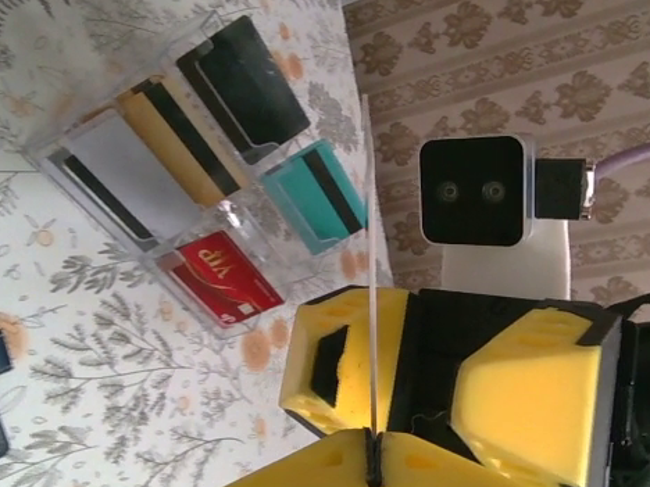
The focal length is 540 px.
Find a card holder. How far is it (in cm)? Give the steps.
Pixel: (234, 72)
Edges: (210, 38), (284, 144)
Size in pixels = sqrt((284 - 210)**2 + (144 - 38)**2) = 129 px
True size ~ 8.3 cm
Depth = focal length * true size / size in pixels = 540 * 8.3 / 129 = 34.7 cm
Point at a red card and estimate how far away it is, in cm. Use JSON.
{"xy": [214, 268], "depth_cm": 39.1}
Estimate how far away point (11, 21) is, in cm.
31.1
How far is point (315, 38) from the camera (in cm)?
67.7
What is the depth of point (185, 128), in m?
0.329
